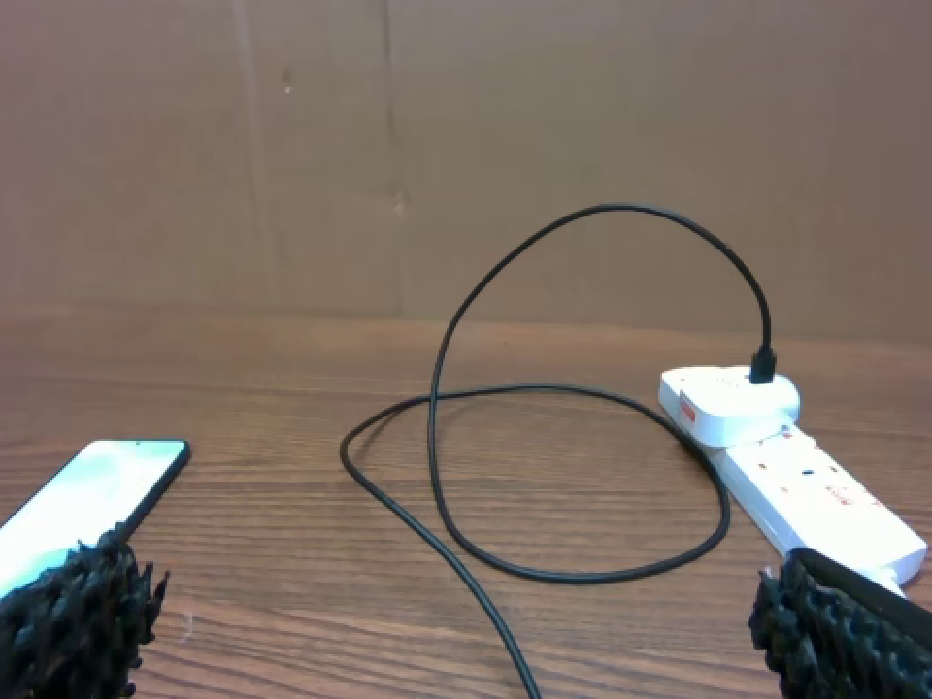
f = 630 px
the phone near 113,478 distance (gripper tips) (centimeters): 38.8
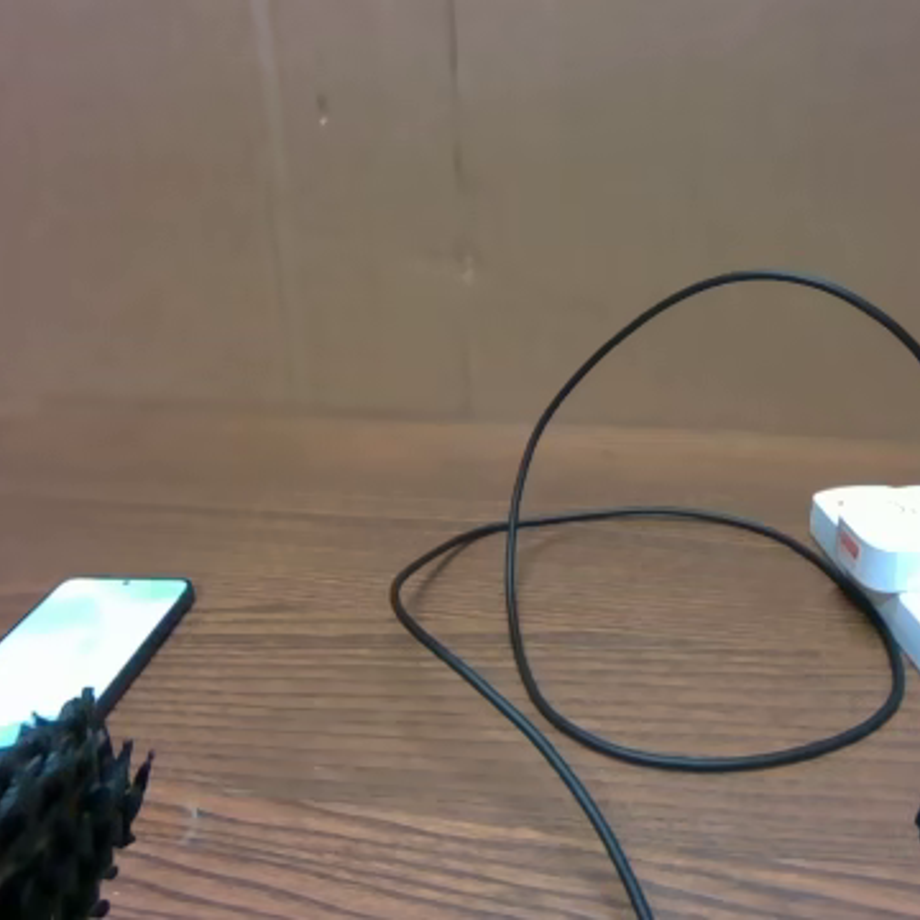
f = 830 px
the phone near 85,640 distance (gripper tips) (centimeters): 38.0
